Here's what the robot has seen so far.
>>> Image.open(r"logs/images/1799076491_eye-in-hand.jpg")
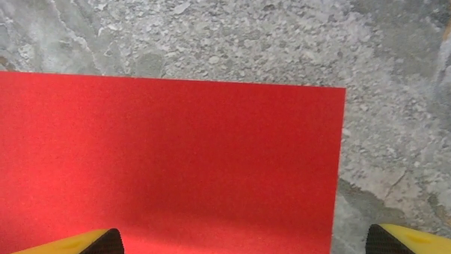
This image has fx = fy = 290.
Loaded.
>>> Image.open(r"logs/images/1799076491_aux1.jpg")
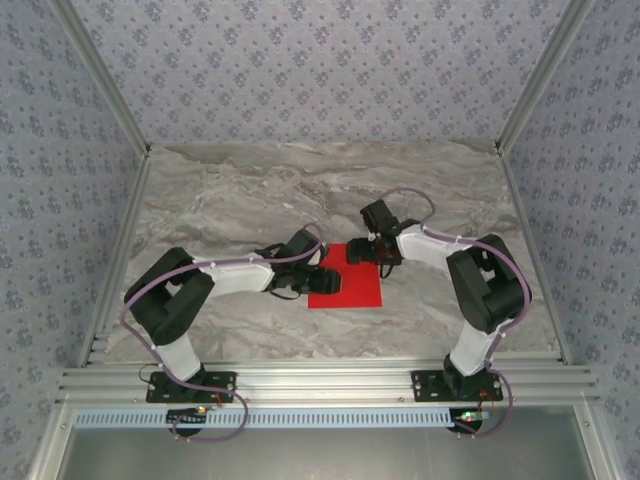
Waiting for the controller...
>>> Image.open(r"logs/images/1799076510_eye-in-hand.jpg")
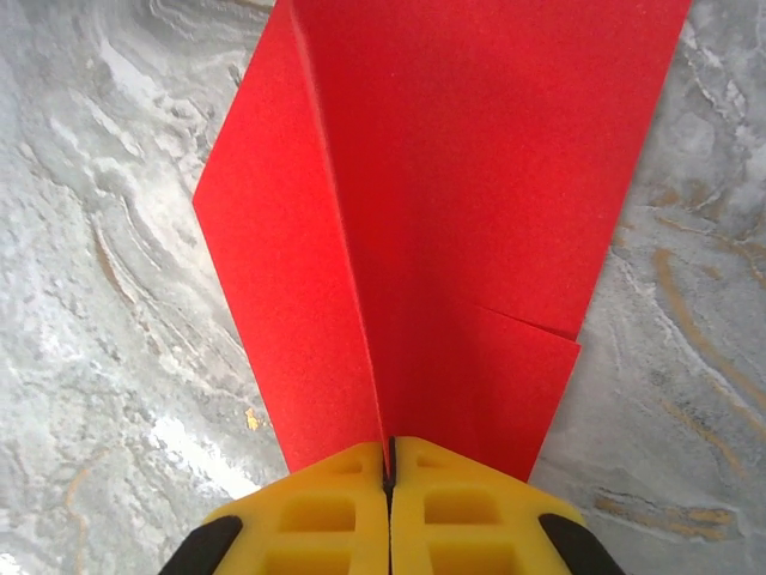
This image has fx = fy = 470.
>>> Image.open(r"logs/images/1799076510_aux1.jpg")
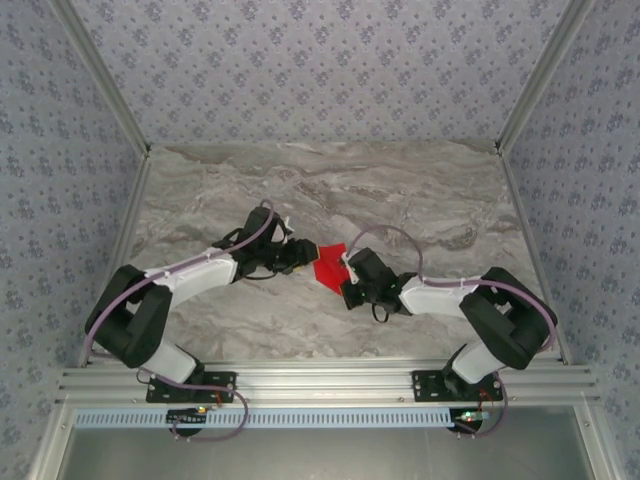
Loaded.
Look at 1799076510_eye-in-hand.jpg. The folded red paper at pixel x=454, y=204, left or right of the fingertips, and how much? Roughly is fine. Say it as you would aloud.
fourteen millimetres right
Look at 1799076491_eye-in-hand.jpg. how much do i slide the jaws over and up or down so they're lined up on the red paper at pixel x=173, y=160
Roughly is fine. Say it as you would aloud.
twenty-five millimetres left, eighteen millimetres up
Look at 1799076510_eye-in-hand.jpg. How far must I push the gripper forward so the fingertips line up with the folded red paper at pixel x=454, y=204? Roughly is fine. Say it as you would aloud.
twenty-eight millimetres
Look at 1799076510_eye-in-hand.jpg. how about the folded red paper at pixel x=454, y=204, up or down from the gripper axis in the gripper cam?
up
